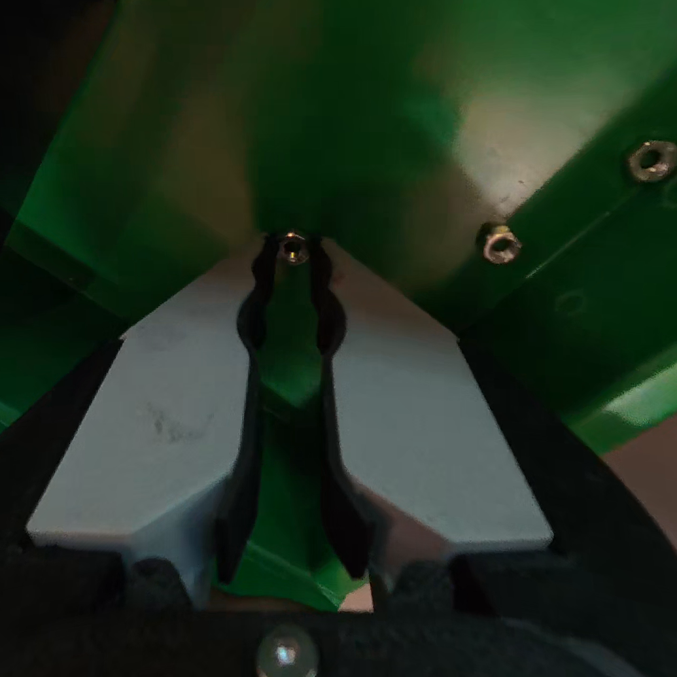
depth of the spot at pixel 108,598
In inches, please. 2.4 in
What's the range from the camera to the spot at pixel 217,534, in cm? 7.4 cm
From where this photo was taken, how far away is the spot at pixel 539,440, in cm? 8.1 cm
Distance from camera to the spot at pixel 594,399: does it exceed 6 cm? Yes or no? yes
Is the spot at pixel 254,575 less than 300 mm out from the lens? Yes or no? yes
